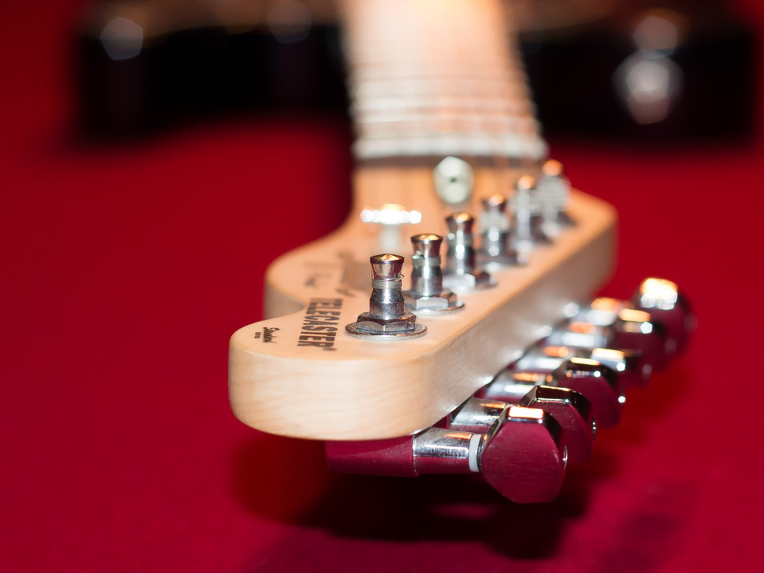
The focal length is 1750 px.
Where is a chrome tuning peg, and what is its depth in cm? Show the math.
Position in the image: (457, 451)
Opposite edges: (326, 453), (567, 451)
Apparent span = sqrt((567 - 326)^2 + (453 - 451)^2) = 241 px
True span: about 3.8 cm
Depth = focal length * true span / apparent span = 1750 * 3.8 / 241 = 27.6 cm
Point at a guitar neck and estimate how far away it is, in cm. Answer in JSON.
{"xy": [436, 75], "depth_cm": 49.1}
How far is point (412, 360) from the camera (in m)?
0.273
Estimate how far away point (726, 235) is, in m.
0.512
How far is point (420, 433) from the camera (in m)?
0.284
